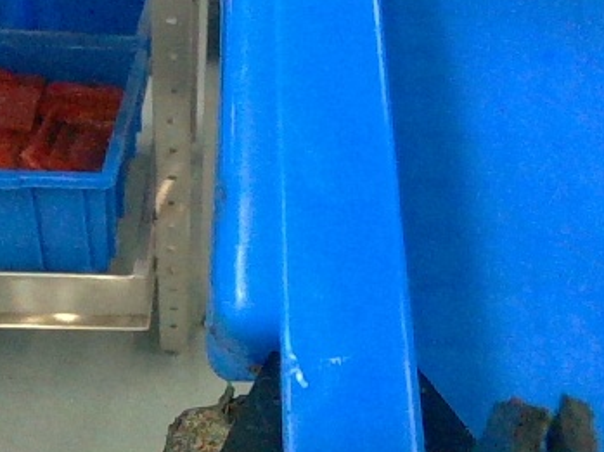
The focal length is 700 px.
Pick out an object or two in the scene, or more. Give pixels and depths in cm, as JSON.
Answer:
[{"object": "upright post", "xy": [170, 44], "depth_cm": 84.8}]

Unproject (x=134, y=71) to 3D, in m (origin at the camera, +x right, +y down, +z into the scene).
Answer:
(-0.263, -0.241, 1.093)

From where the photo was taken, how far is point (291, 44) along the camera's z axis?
0.090 meters

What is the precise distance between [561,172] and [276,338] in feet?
0.750

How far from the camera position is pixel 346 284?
0.256 ft

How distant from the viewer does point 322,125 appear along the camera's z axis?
8.6 cm

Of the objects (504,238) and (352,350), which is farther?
(504,238)

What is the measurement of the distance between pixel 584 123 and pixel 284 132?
0.237 m

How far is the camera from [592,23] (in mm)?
306

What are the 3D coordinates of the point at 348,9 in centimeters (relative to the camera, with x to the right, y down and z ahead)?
(0.6, -2.9, 9.4)

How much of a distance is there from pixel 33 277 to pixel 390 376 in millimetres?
923

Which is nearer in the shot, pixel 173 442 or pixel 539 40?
pixel 173 442

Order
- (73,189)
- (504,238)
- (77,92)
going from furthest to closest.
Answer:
1. (77,92)
2. (73,189)
3. (504,238)

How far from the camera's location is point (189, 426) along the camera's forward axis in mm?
101

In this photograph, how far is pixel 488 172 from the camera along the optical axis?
268 mm

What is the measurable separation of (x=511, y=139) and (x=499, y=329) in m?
0.080

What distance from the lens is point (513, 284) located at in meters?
0.250

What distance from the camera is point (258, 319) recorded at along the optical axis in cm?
7.9
